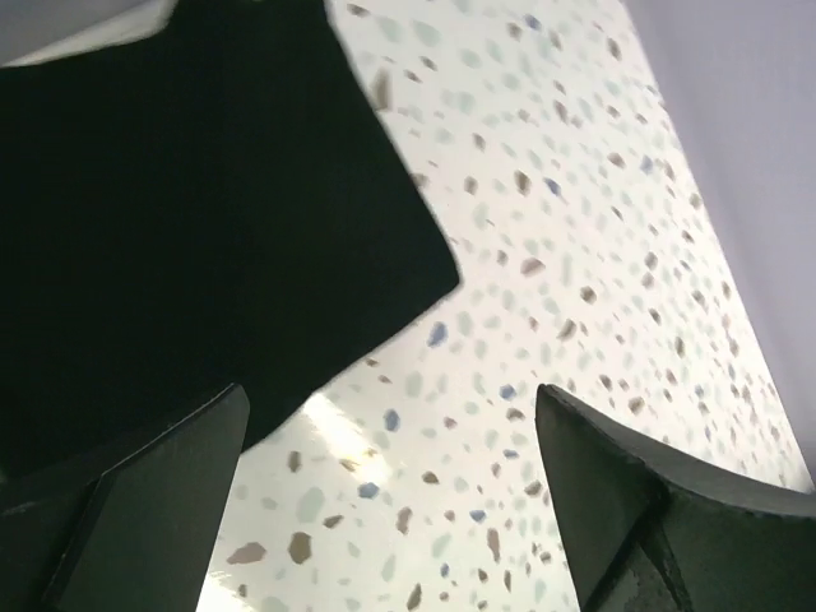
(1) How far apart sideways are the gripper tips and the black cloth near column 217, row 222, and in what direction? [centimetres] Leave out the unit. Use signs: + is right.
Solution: -10
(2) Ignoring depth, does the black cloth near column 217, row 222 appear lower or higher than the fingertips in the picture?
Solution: Higher
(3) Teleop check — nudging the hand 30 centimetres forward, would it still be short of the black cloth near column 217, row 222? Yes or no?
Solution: No
